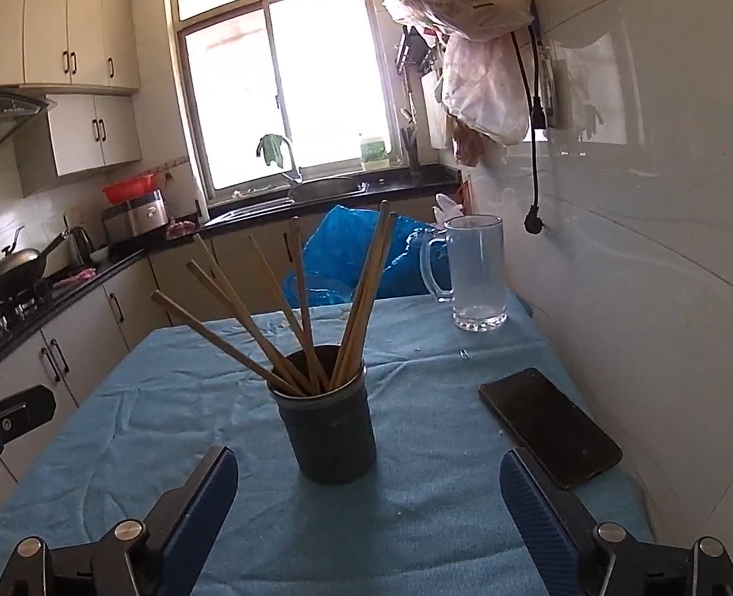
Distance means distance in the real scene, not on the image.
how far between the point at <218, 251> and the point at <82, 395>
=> Somewhere around 0.841 meters.
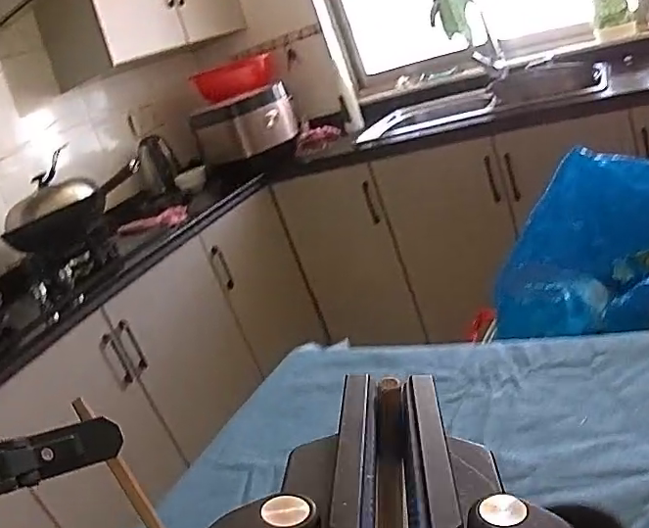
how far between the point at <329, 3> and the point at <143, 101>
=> Somewhere around 0.805 meters.
